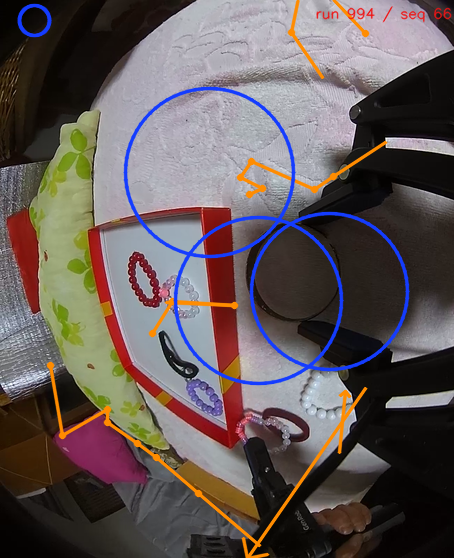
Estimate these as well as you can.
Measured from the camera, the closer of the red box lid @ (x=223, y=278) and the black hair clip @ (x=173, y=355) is the red box lid.
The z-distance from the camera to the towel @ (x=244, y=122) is 13 cm.
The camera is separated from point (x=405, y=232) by 9 cm.
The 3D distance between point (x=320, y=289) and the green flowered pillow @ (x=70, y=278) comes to 41 cm.
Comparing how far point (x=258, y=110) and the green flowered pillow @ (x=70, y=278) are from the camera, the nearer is point (x=258, y=110).
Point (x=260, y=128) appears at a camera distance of 12 cm.
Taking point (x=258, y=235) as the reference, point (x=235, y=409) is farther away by 4 cm.
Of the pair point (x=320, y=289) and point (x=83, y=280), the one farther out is point (x=83, y=280).
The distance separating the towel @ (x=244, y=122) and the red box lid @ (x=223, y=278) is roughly 12 cm.
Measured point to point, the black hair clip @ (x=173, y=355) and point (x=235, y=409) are 10 cm apart.
